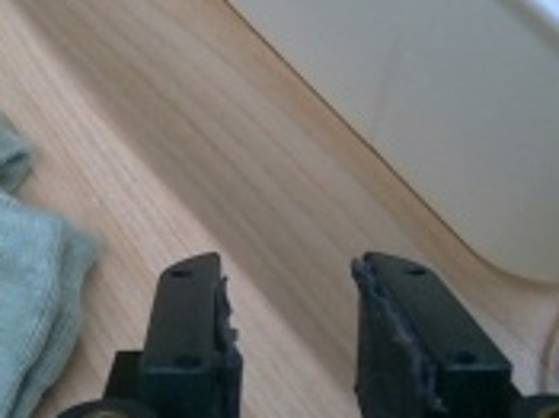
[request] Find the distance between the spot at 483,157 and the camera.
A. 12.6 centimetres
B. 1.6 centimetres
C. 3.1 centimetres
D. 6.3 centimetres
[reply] A. 12.6 centimetres
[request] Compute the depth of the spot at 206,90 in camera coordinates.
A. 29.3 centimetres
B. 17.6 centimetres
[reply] B. 17.6 centimetres
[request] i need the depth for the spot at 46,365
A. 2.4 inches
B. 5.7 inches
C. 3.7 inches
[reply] B. 5.7 inches
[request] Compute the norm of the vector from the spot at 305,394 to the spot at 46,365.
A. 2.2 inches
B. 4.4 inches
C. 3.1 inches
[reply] A. 2.2 inches
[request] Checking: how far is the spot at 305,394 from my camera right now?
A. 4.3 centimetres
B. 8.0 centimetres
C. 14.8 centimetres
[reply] C. 14.8 centimetres
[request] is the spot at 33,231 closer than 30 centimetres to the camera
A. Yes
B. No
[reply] A. Yes
